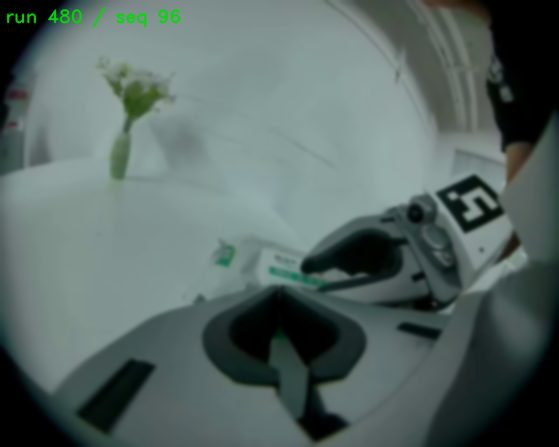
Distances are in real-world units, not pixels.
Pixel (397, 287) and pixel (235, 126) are 673 millimeters apart.
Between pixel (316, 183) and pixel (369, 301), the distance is 728 millimeters.
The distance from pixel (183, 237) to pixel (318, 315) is 219 millimeters.
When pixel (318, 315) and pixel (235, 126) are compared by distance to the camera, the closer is pixel (318, 315).
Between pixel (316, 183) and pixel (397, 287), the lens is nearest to pixel (397, 287).
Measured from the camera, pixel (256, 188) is 620 millimeters away.
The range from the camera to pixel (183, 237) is 186 millimeters.
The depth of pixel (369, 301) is 73 millimeters.
